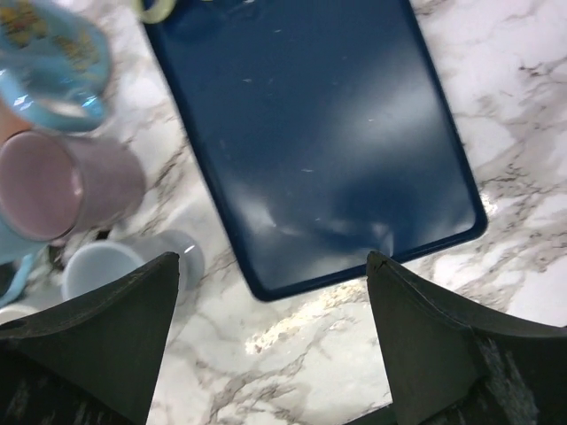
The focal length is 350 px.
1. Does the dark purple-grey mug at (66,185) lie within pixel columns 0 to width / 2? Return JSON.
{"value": "yes"}
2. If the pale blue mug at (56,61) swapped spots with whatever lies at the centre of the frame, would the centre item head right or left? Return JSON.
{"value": "left"}
